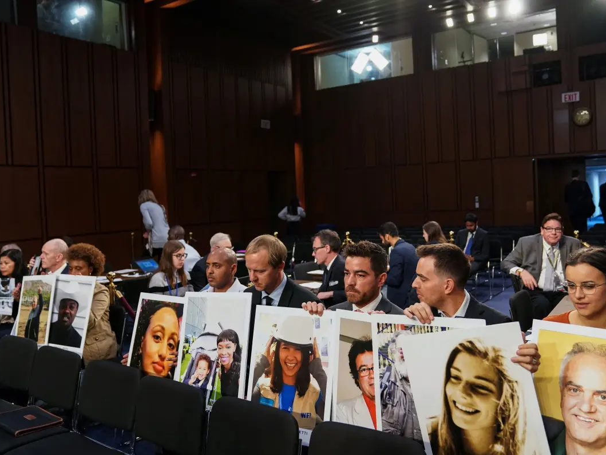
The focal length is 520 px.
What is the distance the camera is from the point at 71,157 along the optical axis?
10.6m

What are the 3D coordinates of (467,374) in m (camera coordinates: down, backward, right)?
(0.52, -1.85, 0.59)

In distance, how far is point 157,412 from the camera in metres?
2.68

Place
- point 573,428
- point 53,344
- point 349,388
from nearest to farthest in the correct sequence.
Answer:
point 573,428, point 349,388, point 53,344

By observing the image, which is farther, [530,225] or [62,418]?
[530,225]

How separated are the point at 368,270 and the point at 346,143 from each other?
13447 millimetres

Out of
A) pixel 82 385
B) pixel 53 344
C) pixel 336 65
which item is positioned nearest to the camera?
pixel 82 385

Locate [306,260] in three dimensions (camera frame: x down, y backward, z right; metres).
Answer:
(0.66, -10.43, 0.07)

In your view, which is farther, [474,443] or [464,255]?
[464,255]

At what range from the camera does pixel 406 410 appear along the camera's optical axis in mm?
2044

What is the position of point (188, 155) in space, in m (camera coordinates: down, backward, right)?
(-1.80, -13.04, -2.87)

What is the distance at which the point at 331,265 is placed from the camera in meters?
5.02

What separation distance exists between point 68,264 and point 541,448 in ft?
13.0

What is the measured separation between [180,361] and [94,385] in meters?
0.57

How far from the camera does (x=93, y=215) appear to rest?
10994 millimetres

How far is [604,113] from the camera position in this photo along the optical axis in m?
12.2

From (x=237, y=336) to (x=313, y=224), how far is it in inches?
552

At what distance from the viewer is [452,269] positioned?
2.44 meters

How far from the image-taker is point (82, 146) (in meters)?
10.8

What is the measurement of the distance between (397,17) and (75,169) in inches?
358

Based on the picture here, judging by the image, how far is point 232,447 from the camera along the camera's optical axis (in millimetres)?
2354

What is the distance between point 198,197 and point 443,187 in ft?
21.7

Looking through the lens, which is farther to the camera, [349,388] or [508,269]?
[508,269]
